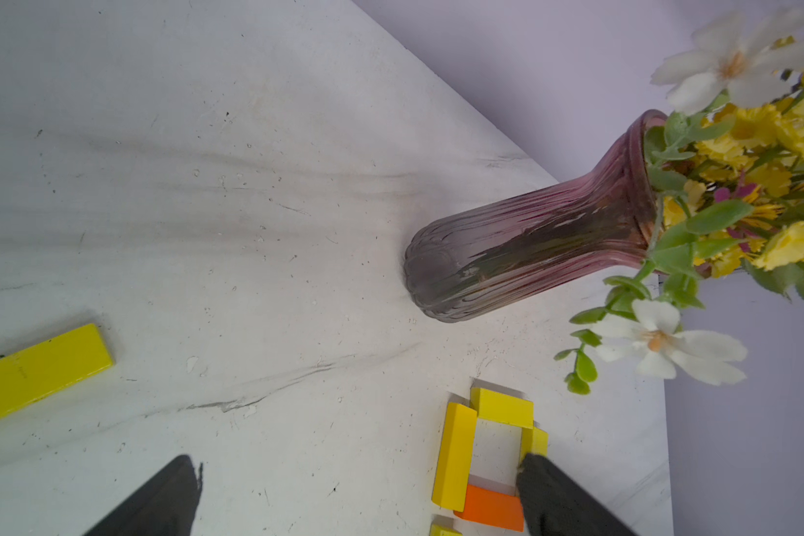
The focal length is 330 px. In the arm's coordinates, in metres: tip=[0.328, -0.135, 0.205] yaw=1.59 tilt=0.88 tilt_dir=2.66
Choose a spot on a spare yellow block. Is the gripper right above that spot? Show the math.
Spare yellow block: at (4, 387)
Going straight down, the gripper lands at: (241, 420)
Error right in the picture ≈ -0.135 m
Error up in the picture ≈ 0.024 m
Picture right, in the arm's axes = (cos(yaw), sin(yaw)) = (cos(1.59), sin(1.59)) = (-0.019, 1.000)
Picture up, in the arm's axes = (-sin(yaw), cos(yaw)) = (-1.000, -0.019)
Move = error right * picture right + error up * picture up = -0.135 * (-0.019, 1.000) + 0.024 * (-1.000, -0.019) = (-0.021, -0.135) m
New position = tip + move = (0.328, -0.135) + (-0.021, -0.135) = (0.307, -0.270) m
Length of the move = sqrt((-0.021)^2 + (-0.135)^2) = 0.137 m
Lined up (within 0.02 m)? 0.137 >= 0.02, so no
